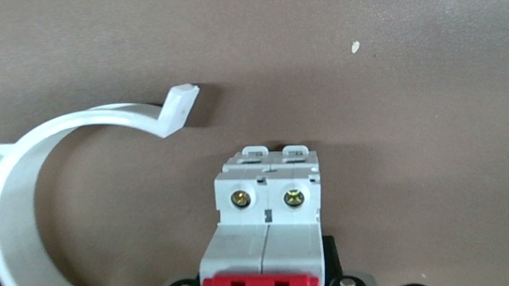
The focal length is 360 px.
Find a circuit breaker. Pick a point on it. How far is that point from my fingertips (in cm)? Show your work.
Where the fingertips would meet: pixel (275, 254), depth ≈ 16.4 cm
Circuit breaker: pixel (265, 248), depth ≈ 11.2 cm
Ahead = object depth - fingertip depth = 11.2 - 16.4 = -5.2 cm
Right of the fingertips ≈ 0.0 cm
Down from the fingertips ≈ -2.1 cm
Straight-line distance = √(ahead² + right² + down²) = √((-5.2)² + 0.0² + (-2.1)²) = 5.6 cm
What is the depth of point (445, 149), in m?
0.159
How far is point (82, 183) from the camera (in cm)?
17.1
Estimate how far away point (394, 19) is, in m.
0.149
